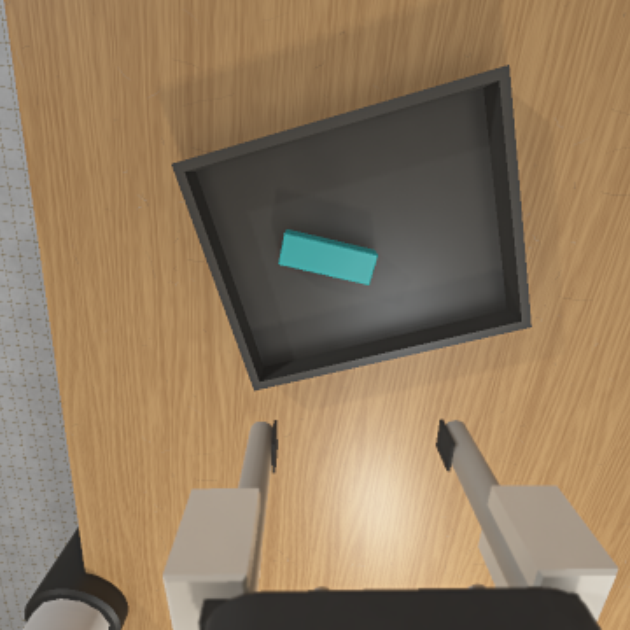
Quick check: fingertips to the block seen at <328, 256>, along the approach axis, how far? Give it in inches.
4.6 inches

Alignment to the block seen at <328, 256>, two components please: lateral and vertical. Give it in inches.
left 0.3 inches / up 1.7 inches

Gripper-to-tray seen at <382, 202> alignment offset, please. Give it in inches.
right 1.1 inches / up 2.9 inches

